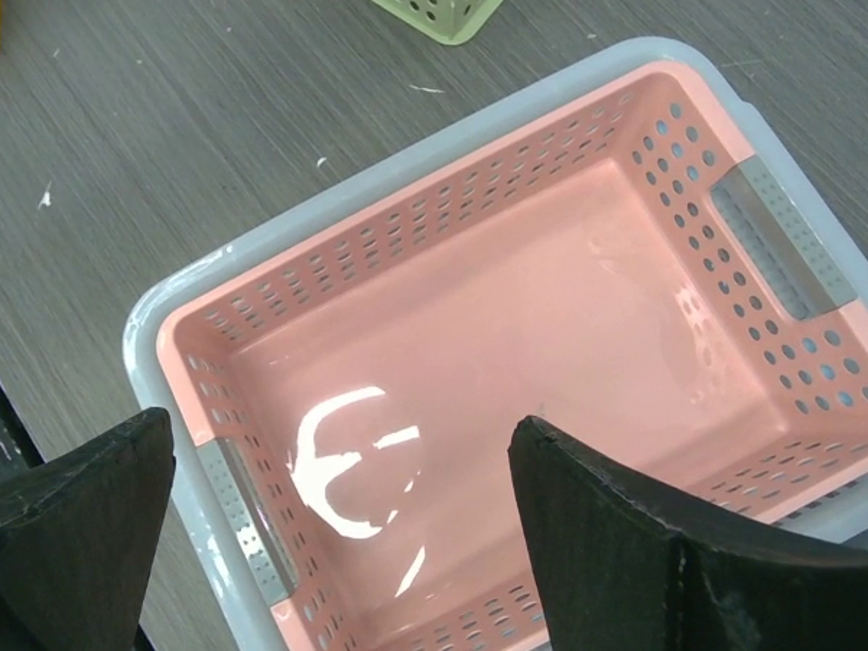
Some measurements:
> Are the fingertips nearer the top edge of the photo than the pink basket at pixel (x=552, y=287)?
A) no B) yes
A
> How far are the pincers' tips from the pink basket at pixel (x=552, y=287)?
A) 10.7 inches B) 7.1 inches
A
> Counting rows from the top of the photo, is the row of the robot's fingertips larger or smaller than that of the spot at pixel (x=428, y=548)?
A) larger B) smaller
B
